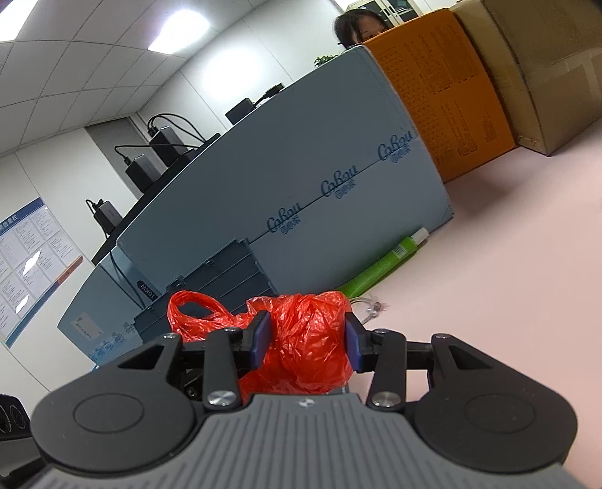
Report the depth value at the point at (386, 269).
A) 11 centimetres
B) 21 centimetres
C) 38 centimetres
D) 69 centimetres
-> C) 38 centimetres
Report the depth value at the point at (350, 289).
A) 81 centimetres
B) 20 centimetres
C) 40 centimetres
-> C) 40 centimetres
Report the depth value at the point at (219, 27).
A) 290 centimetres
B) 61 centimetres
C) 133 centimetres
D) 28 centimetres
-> A) 290 centimetres
